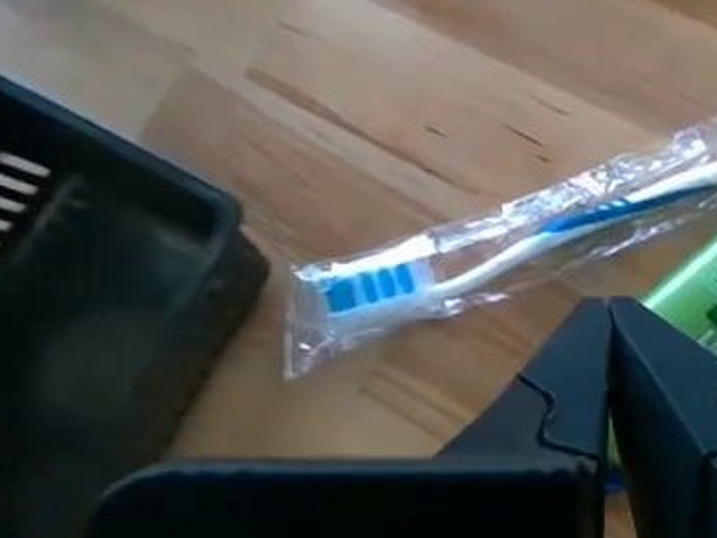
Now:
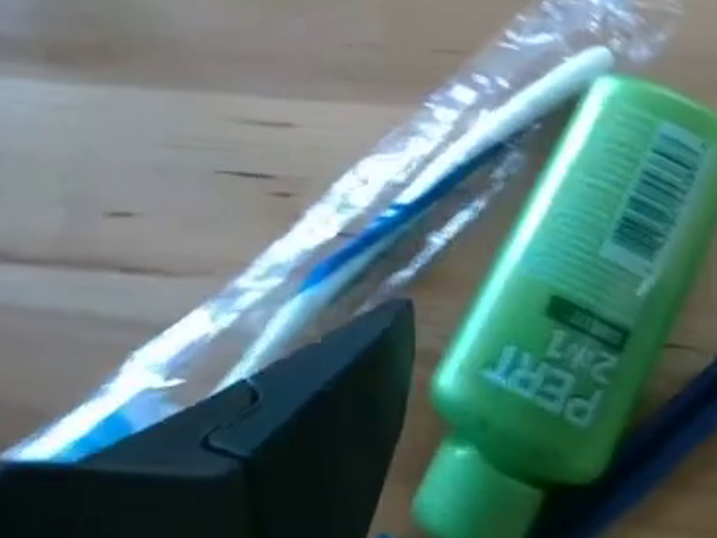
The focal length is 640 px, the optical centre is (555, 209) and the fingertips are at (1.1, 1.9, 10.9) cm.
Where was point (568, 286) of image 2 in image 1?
out of view
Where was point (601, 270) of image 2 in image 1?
out of view
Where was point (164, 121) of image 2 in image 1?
[482, 78]
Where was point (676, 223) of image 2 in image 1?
out of view
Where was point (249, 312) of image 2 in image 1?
[504, 234]
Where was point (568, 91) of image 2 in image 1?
out of view
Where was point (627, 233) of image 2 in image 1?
out of view
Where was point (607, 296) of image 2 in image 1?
out of view
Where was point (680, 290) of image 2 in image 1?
out of view
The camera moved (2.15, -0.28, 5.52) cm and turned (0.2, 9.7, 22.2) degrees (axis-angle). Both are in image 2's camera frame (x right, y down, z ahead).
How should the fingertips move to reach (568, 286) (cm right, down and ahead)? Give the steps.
Same point in image 1: out of view, so can't triangulate
Estimated depth: about 12.3 cm
Right of the camera = (x - centre x) * depth / focal length = (568 - 555) * 12.3 / 640 = 0.2 cm
Down from the camera = (y - centre y) * depth / focal length = (286 - 209) * 12.3 / 640 = 1.5 cm
Offset = (right, down, depth) - fingertips = (0.2, 1.5, 12.3) - (1.1, 1.9, 10.9) = (-0.9, -0.4, 1.4) cm
Between the fingers? maybe
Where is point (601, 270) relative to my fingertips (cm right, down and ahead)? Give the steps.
Same point in image 1: out of view, so can't triangulate
Estimated depth: about 12.5 cm
Right of the camera = (x - centre x) * depth / focal length = (601 - 555) * 12.5 / 640 = 0.9 cm
Down from the camera = (y - centre y) * depth / focal length = (270 - 209) * 12.5 / 640 = 1.2 cm
Offset = (right, down, depth) - fingertips = (0.9, 1.2, 12.5) - (1.1, 1.9, 10.9) = (-0.2, -0.7, 1.6) cm
Between the fingers? no
